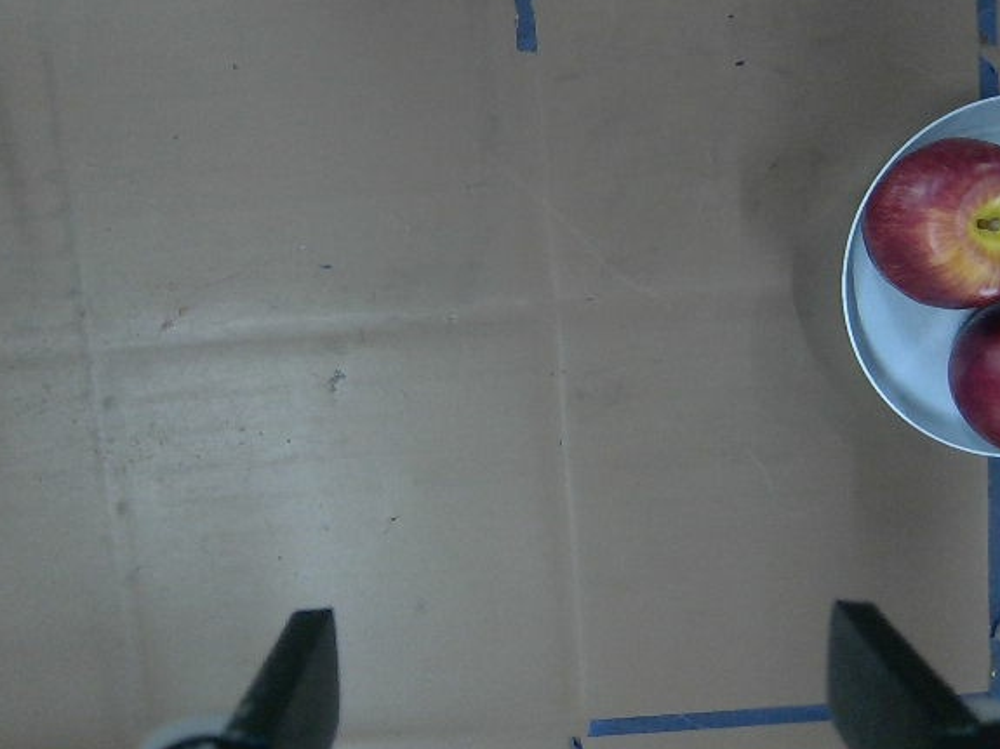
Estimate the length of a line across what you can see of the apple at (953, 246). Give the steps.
Physical size ≈ 7.5 cm
Edges: (938, 307), (980, 142)
Apparent size = √((980 - 938)² + (307 - 142)²) = 170 px
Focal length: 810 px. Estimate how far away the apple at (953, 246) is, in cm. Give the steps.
Depth = focal length × physical size / apparent size = 810 × 7.5 / 170 = 35.7 cm
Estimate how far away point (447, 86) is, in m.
0.42
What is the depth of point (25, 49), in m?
0.42
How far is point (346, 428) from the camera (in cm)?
43.4
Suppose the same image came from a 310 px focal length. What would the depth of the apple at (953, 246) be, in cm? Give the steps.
Depth = focal length × physical size / apparent size = 310 × 7.5 / 170 = 13.7 cm
